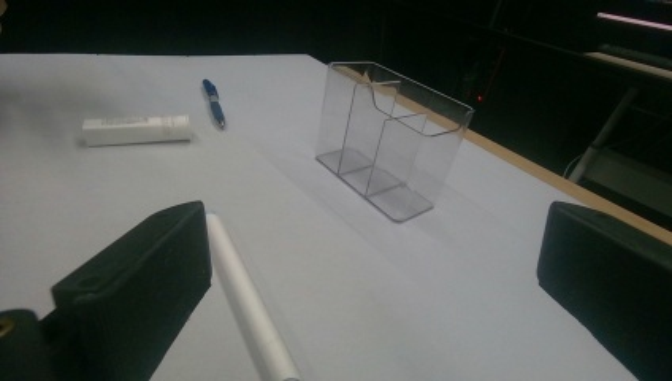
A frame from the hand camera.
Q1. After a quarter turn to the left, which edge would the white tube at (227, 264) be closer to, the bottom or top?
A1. bottom

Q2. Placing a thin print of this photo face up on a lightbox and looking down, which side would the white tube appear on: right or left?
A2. left

